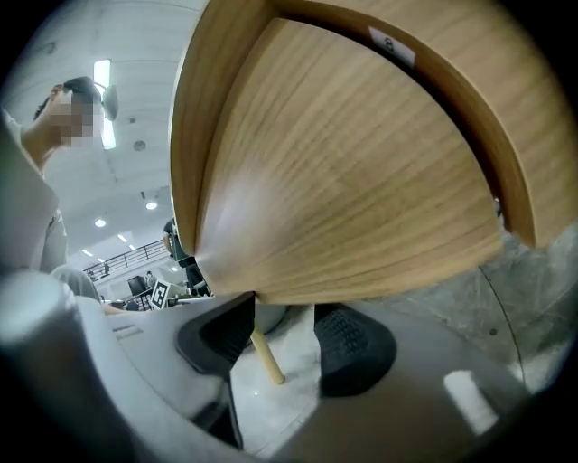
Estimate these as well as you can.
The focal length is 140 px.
Find the depth of point <265, 334>.
Answer: 1.9 feet
Point <164, 182> is how far from the camera?
Answer: 7.2 feet
Measure how far point <174, 278> and point <164, 182> are from each other.
Answer: 7.6 feet
Is point <174, 278> nearer to the point the photo was taken from than point <162, 262>?
Answer: Yep
Judging from the image, how far is point <265, 334> from point <162, 262>?
Answer: 24.5 feet
